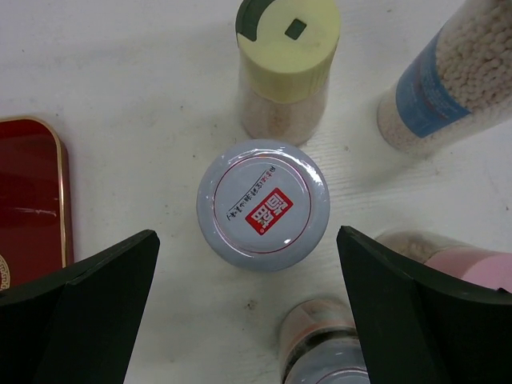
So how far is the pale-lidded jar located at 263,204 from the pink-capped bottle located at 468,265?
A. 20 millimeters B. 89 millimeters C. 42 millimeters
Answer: B
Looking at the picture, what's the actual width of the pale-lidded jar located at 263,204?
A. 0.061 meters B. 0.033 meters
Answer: A
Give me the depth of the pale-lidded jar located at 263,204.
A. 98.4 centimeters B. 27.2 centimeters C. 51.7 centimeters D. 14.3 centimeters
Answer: D
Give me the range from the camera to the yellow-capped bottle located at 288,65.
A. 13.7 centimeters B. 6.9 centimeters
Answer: A
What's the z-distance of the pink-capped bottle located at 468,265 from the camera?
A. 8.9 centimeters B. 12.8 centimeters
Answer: B
